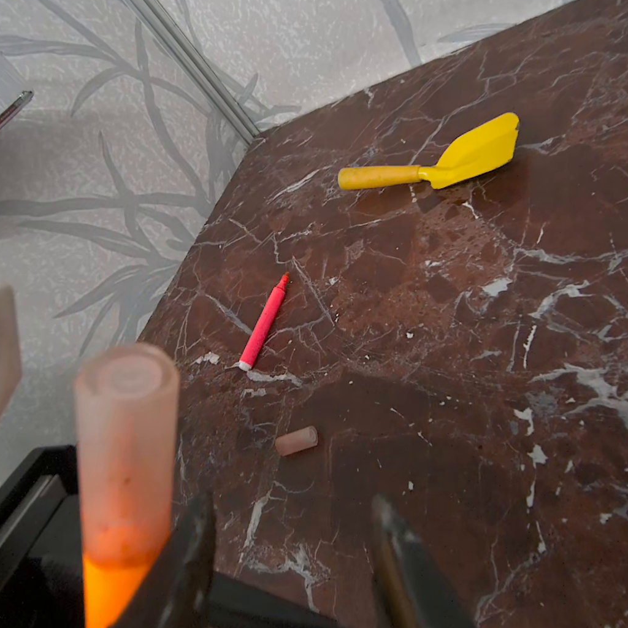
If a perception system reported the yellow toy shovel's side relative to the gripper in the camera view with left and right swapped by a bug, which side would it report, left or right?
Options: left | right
left
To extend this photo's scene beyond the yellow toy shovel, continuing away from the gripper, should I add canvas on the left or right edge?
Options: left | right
right
